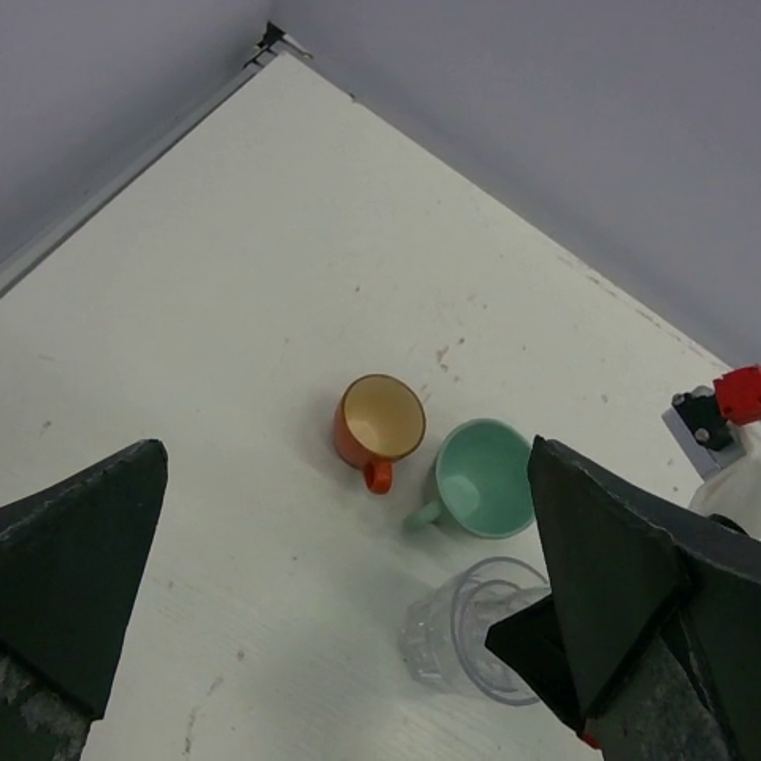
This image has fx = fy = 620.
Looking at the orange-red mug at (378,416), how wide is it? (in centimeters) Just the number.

5.9

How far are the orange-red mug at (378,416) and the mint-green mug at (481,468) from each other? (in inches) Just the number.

4.2

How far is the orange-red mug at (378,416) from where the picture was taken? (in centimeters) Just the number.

44.1

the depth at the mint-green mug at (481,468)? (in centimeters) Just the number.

49.2

